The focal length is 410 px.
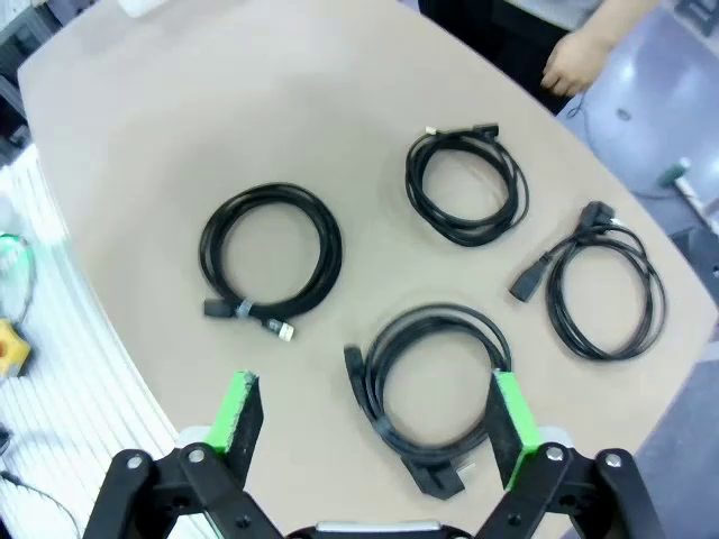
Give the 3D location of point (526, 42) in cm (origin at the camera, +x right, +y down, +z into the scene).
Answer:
(33.3, -48.4, 66.2)

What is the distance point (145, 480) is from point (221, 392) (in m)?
0.326

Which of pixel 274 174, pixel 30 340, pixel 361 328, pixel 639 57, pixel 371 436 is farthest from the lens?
pixel 639 57

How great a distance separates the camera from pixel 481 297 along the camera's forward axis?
41.0 cm

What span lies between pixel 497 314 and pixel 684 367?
0.274 meters

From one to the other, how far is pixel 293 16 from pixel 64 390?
708mm

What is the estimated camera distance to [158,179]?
0.453 m

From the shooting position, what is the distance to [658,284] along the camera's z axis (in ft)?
1.286

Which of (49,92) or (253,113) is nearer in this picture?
(253,113)

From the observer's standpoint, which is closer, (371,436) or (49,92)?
(371,436)

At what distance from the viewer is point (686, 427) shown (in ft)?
3.651

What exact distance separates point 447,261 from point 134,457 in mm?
371

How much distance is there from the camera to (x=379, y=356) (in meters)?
0.387

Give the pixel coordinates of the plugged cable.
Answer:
(437, 477)

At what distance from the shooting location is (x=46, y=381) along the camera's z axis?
21.20 inches

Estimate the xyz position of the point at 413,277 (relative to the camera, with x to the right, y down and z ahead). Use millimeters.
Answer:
(55, -6, 416)

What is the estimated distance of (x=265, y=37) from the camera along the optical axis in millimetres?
508

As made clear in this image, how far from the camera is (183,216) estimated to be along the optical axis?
43.9cm
